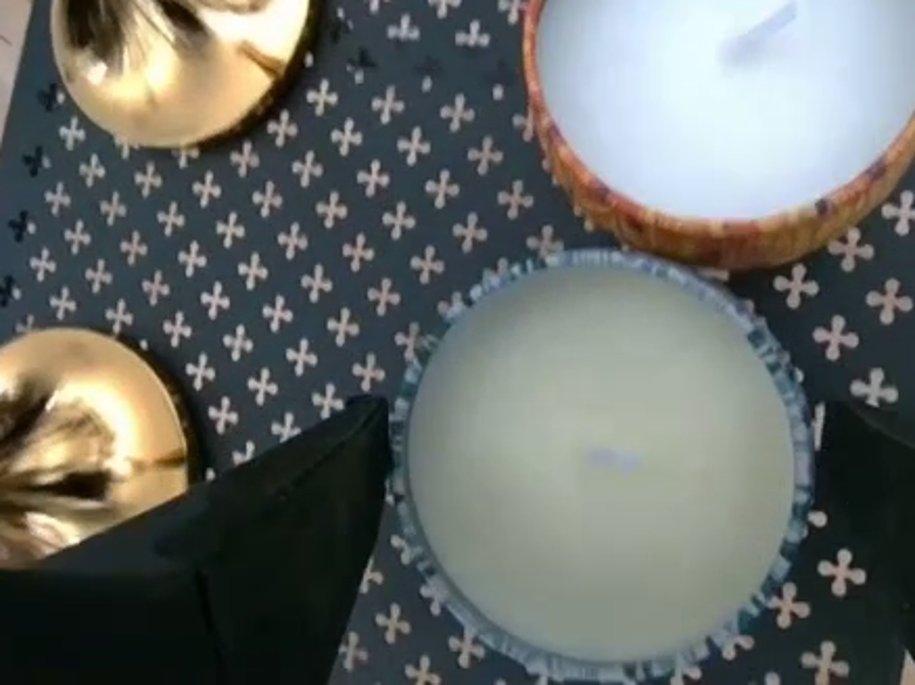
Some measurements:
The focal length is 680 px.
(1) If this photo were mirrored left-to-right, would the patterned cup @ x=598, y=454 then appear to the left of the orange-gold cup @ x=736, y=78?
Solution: no
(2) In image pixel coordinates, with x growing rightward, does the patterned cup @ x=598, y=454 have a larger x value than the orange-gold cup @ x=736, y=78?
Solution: no
